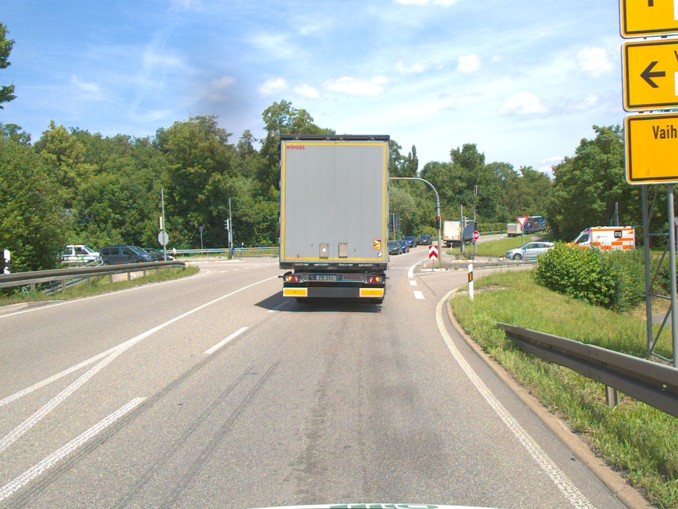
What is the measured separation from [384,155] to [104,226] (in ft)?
231

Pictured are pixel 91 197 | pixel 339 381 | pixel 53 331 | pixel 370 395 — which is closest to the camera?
pixel 370 395

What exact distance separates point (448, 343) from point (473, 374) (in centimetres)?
257

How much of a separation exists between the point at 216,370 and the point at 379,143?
27.4 ft

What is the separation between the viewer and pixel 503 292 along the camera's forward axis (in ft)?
66.4

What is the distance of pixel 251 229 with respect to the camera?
260 feet

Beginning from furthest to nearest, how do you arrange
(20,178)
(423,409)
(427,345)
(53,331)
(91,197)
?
(91,197), (20,178), (53,331), (427,345), (423,409)

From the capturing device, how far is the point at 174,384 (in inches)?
308

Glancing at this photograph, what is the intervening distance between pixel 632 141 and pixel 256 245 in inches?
2884

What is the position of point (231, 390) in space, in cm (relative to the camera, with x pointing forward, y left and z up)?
(744, 117, -141)

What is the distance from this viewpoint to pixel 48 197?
3507 cm

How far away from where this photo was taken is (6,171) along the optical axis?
32004 millimetres

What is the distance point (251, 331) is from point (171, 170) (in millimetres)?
64730

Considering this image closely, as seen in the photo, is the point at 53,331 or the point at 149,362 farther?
the point at 53,331

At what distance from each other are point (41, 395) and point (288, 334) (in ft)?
17.9

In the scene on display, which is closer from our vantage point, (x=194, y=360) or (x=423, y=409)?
(x=423, y=409)

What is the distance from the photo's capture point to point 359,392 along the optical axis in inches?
288

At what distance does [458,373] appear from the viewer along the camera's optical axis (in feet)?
27.8

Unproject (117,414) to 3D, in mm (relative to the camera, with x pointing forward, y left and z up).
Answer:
(6434, 2069, -1421)

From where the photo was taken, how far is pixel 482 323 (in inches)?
478

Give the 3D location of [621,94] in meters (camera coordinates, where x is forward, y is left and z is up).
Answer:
(7.43, -3.08, 1.67)

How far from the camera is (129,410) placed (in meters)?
6.63

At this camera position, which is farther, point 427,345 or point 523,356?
point 427,345
